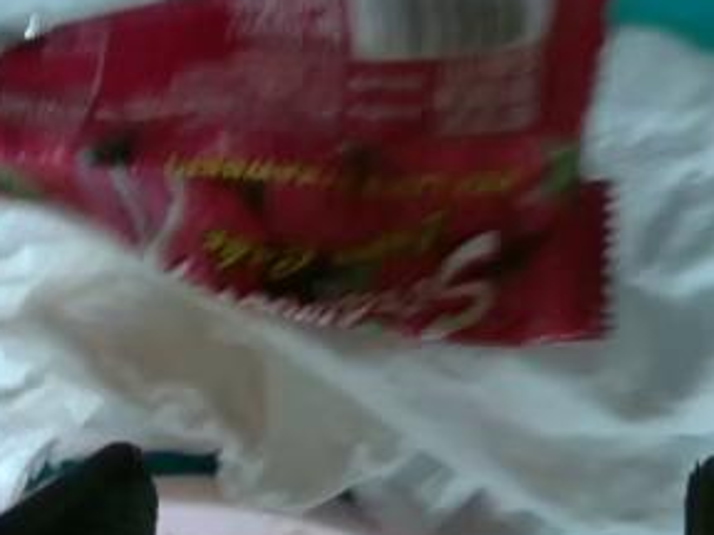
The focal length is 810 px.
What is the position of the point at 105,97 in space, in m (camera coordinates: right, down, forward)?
(-0.041, -0.028, 0.133)

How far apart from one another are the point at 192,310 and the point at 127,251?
0.015 metres

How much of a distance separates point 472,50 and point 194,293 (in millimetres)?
58

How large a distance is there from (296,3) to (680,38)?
0.216 ft

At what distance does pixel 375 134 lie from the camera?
13.0 cm

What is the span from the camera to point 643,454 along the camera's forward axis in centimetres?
13.2

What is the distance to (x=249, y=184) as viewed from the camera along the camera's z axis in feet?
0.421

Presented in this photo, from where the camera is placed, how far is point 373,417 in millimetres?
132

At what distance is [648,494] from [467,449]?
3.3 cm

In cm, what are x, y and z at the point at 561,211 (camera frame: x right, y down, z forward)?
(2.9, -0.8, 11.3)

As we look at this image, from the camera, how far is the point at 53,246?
0.143 m

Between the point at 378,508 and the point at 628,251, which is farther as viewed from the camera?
the point at 378,508

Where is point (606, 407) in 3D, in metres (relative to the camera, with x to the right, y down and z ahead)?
(0.040, 0.022, 0.127)

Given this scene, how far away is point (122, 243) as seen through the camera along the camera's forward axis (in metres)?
0.132

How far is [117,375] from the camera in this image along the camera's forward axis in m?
0.141

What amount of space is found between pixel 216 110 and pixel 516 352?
61 mm

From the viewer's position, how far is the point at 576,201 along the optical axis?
0.112m

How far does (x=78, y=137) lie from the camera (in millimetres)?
131

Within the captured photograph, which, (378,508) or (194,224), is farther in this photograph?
(378,508)

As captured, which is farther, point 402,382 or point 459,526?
point 459,526
